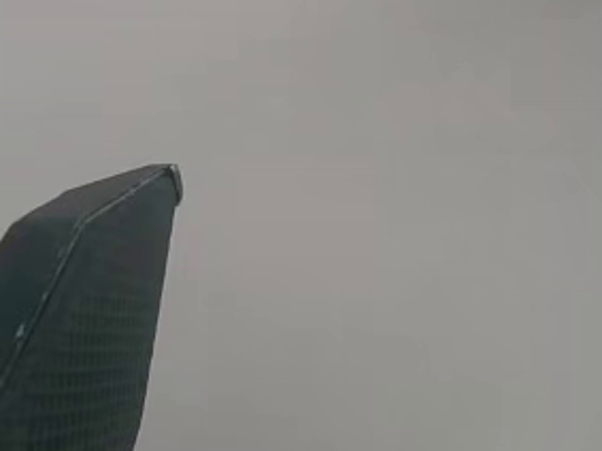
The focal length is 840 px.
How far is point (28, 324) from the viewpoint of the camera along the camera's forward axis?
66 millimetres

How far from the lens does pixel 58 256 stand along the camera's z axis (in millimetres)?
72

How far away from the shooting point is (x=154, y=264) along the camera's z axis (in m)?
0.096

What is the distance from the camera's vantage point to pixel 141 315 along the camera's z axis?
0.295 feet

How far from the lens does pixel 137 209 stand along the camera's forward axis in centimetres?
9.0

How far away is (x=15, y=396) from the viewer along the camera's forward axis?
63 mm
